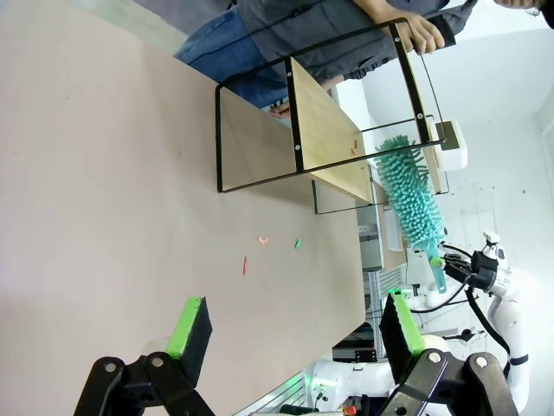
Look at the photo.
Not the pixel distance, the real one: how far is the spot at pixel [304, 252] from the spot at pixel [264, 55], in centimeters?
51.1 centimetres
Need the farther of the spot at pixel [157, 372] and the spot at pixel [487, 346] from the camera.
The spot at pixel [487, 346]
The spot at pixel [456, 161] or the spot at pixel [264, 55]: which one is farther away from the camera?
The spot at pixel [264, 55]
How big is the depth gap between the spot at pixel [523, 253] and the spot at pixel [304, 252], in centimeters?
195.8 centimetres
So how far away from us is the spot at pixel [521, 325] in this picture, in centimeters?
57.7 centimetres
